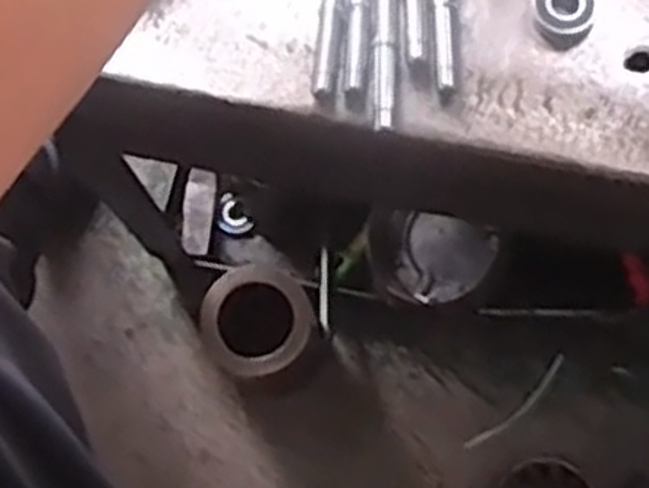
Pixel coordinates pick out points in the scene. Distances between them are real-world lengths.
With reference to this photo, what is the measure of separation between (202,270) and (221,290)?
0.380 feet

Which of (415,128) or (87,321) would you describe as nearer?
(415,128)

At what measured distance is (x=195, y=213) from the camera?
0.94m

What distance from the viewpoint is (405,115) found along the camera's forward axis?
1.711ft

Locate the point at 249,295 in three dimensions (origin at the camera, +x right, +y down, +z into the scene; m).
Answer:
(-0.058, 0.040, 0.817)

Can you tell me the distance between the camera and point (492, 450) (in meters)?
0.90

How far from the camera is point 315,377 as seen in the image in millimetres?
932

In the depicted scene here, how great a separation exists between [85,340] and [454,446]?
1.153 feet

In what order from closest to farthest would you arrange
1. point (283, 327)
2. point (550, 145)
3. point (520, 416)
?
point (550, 145) → point (283, 327) → point (520, 416)

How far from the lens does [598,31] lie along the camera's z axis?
53.2 cm

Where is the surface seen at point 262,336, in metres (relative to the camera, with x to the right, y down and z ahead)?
(-0.048, 0.072, 0.815)

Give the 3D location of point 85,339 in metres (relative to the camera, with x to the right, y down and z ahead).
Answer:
(-0.219, 0.088, 0.968)

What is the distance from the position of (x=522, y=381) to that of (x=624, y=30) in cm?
44.6

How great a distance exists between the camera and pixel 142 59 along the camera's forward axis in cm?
54.2

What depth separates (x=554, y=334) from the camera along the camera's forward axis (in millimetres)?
926

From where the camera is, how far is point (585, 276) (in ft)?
2.91

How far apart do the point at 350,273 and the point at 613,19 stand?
0.43 m

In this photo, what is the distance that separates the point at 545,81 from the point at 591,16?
4.2 cm

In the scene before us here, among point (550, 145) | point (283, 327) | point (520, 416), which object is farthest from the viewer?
point (520, 416)

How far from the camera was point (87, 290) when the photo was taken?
0.96 metres

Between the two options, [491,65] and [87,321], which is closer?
[491,65]

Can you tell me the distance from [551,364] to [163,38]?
1.699 ft

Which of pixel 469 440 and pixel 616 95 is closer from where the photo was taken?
pixel 616 95
